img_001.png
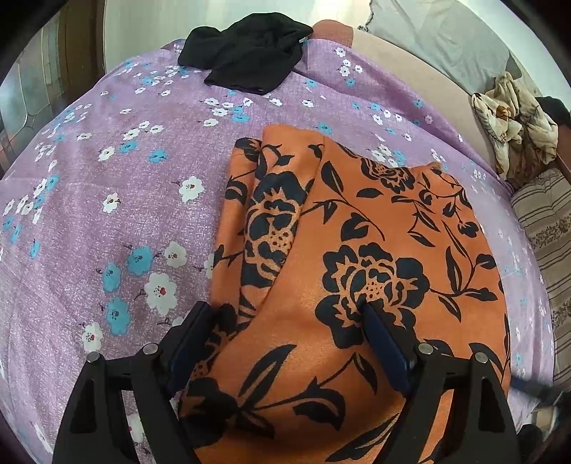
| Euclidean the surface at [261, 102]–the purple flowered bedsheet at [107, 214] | 0.264 m |
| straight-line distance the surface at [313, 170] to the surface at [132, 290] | 0.138 m |
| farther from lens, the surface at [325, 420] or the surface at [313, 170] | the surface at [313, 170] |
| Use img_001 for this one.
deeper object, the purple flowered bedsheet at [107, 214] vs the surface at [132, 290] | the purple flowered bedsheet at [107, 214] |
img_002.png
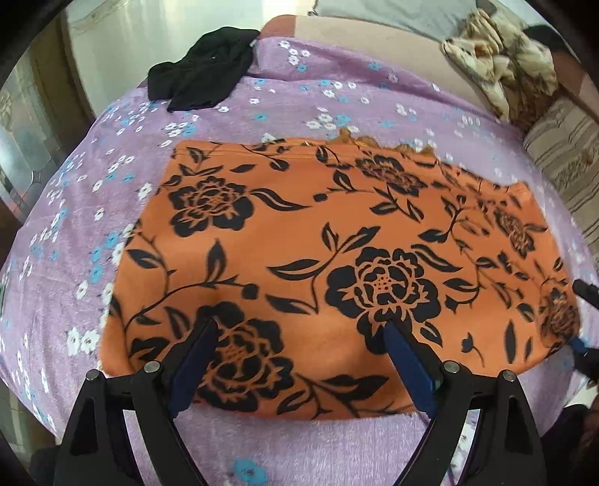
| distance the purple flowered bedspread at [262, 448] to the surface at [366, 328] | 0.099 m |
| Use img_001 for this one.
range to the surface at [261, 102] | 0.282 m |
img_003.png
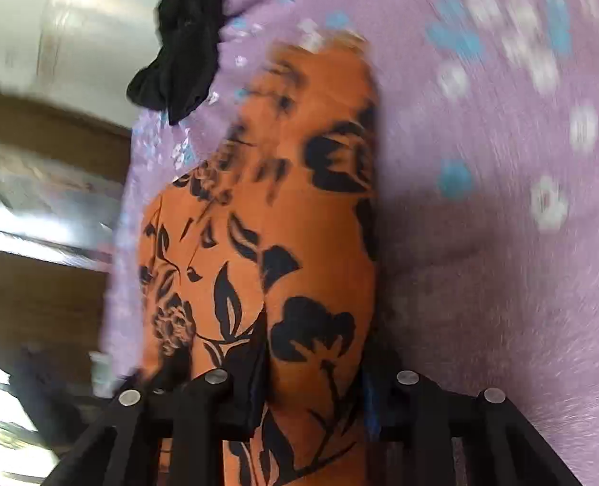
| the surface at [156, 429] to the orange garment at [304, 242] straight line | 0.077 m |
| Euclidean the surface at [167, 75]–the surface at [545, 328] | 0.546 m |
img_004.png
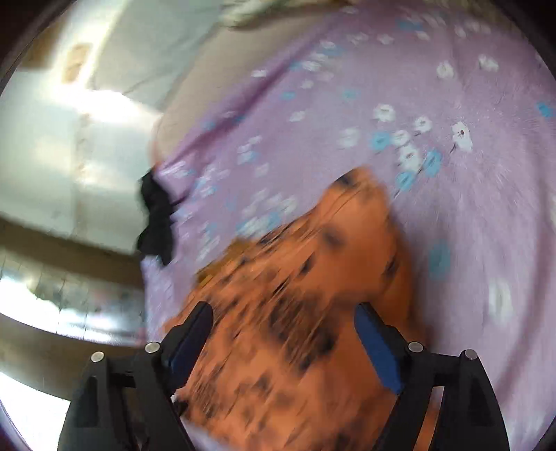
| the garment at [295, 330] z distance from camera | 0.164 m |
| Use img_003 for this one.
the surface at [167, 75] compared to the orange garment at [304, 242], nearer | the orange garment at [304, 242] |
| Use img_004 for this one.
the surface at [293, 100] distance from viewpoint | 0.299 m |
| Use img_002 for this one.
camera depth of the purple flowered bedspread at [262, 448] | 0.103 m |
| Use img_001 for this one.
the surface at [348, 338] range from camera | 0.086 m |
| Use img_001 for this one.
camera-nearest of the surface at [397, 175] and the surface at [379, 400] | the surface at [379, 400] |
